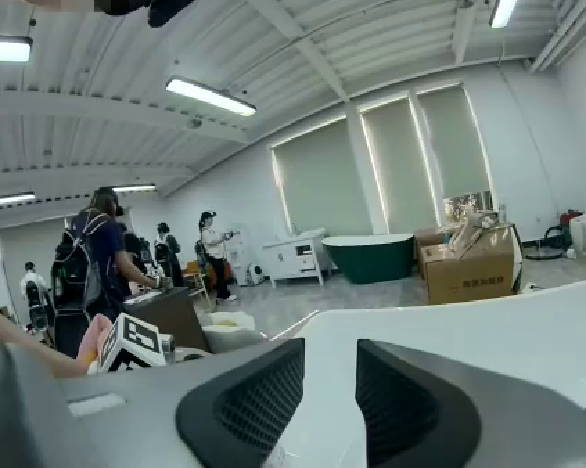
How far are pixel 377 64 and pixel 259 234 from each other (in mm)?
3482

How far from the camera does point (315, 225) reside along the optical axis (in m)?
3.685

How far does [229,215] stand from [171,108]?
7.645ft

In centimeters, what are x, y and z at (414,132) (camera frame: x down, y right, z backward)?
(-156.4, 179.2, -264.1)

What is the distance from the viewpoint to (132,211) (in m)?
4.286

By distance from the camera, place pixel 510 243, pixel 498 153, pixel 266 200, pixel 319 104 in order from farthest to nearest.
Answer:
1. pixel 266 200
2. pixel 319 104
3. pixel 498 153
4. pixel 510 243

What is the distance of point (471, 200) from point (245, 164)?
3.976 meters

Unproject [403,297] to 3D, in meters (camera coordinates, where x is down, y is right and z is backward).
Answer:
(0.685, 1.172, -1.989)

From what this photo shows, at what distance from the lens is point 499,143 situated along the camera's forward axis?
1.948m

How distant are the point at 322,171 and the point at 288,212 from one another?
983mm

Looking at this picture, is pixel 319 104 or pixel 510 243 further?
pixel 319 104

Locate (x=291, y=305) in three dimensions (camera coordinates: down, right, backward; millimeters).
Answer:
(948, -33, -2717)

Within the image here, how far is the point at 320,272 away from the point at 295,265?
1.426 feet

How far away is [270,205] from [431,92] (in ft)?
10.869

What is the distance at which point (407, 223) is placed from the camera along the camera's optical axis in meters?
2.936

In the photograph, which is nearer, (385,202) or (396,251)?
(396,251)

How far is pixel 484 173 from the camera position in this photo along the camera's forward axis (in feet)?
7.280

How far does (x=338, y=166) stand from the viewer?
10.850 ft

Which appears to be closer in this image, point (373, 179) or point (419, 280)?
point (419, 280)

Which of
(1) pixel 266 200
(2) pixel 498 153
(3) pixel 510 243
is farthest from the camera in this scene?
(1) pixel 266 200

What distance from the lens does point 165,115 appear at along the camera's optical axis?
2.471 m

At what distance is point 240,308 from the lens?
3.071m

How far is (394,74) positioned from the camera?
2.371 meters
